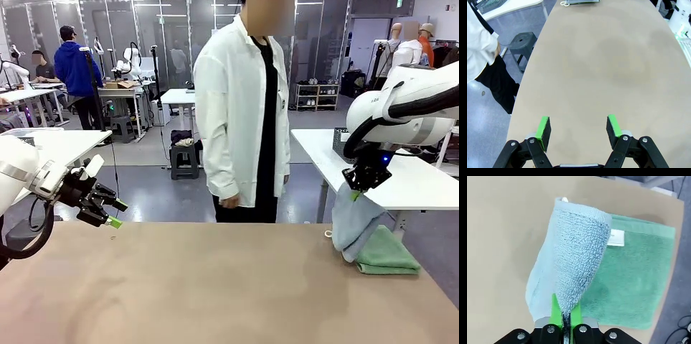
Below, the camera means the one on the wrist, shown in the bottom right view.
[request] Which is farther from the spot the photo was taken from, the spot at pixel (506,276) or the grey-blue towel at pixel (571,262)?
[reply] the spot at pixel (506,276)
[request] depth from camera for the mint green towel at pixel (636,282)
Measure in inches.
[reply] 12.4 in
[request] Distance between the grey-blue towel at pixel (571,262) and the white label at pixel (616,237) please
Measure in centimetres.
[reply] 20.0 cm
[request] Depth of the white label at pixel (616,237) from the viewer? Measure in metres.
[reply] 0.312 m
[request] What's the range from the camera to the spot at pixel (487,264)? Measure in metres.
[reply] 0.322 m
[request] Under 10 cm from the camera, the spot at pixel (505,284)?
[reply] no
